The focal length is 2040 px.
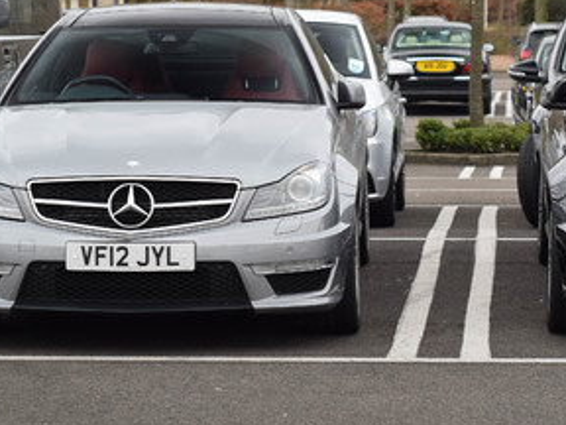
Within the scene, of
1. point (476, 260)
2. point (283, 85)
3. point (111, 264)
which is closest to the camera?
point (111, 264)

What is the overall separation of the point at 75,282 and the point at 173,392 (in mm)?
912

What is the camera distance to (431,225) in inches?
549

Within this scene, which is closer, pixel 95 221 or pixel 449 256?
pixel 95 221

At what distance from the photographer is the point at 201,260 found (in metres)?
8.12

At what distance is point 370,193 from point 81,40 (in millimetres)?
3684

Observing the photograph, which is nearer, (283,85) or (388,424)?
(388,424)

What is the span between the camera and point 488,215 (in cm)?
1466

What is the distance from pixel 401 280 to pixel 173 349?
252 cm

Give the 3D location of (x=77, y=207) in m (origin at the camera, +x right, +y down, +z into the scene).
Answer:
(-0.82, -0.02, 8.23)

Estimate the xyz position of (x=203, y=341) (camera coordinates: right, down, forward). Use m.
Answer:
(-0.34, 0.55, 8.71)

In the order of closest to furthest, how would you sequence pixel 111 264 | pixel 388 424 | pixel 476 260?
pixel 388 424 → pixel 111 264 → pixel 476 260

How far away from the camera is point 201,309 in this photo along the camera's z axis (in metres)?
8.19

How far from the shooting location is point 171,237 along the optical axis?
26.7 ft

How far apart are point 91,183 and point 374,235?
17.2 ft

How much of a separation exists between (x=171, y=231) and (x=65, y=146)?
696mm

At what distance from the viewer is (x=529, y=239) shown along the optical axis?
12.8 m

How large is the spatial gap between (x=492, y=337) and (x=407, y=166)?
14339mm

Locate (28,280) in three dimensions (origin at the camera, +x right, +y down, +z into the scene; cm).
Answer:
(-101, 27, 821)

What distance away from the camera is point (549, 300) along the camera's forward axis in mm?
8765

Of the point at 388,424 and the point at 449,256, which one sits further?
the point at 449,256

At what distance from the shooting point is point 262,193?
27.2ft

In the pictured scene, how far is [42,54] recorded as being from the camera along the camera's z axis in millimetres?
9958
